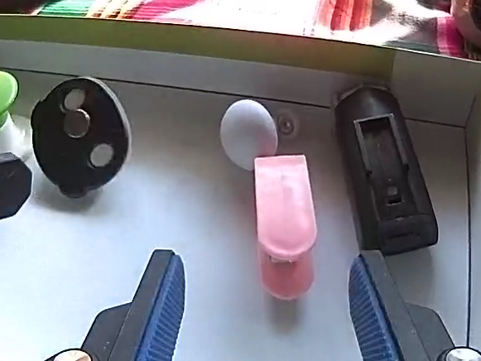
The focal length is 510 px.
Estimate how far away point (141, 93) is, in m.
0.224
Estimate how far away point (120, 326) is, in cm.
8.9
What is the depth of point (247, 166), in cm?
18.7
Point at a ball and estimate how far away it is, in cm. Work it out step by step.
Position in the image: (249, 136)
Endpoints: (224, 148), (271, 116)
Apparent size = √((271 − 224)² + (148 − 116)²) = 57 px
Actual size ≈ 2.1 cm
Depth = focal length × actual size ÷ apparent size = 510 × 2.1 ÷ 57 = 18.8 cm
